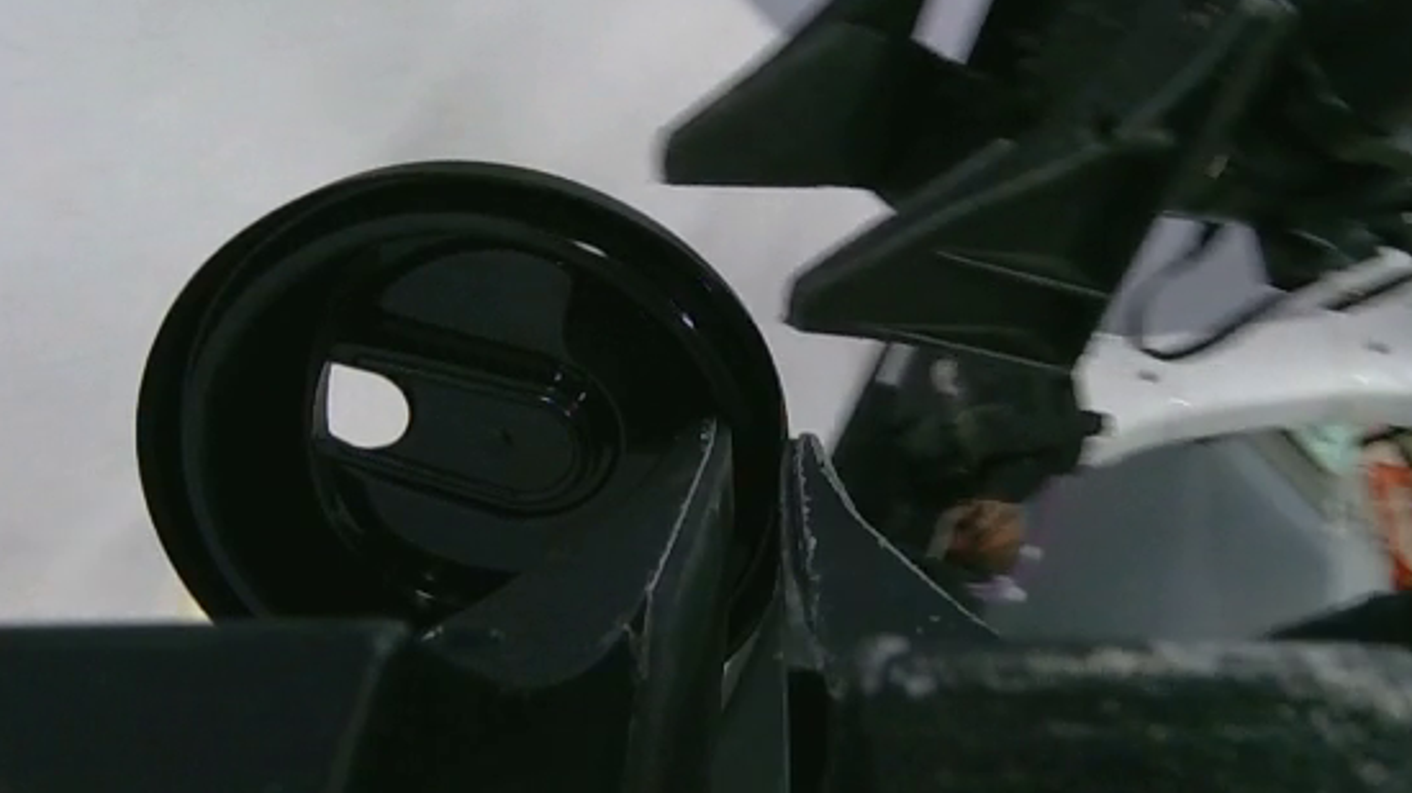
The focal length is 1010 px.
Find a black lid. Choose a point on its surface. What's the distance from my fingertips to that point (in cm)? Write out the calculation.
Where the fingertips would meet: at (754, 451), depth ≈ 14.9 cm
Black lid: at (555, 337), depth ≈ 14.5 cm
Ahead = object depth − fingertip depth = 14.5 − 14.9 = -0.4 cm
Right of the fingertips ≈ -2.8 cm
Down from the fingertips ≈ -1.7 cm
Total distance = √(ahead² + right² + down²) = √((-0.4)² + (-2.8)² + (-1.7)²) = 3.3 cm
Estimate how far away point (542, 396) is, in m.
0.149
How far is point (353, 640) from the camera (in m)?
0.034
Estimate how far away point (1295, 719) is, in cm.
3.1
